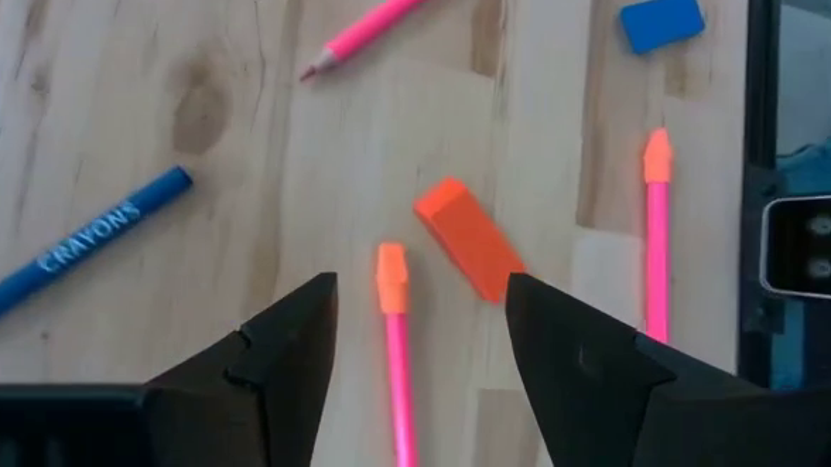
Prompt: If a detector's box for the orange-red eraser at x=472, y=238 landed squarely on the blue eraser at x=662, y=21, is the box displaced to the left or right of where it belongs?
Response: Right.

Prompt: Which is horizontally closer to the image's right edge, the orange-red eraser at x=472, y=238 or the blue eraser at x=662, y=21?
Response: The blue eraser.

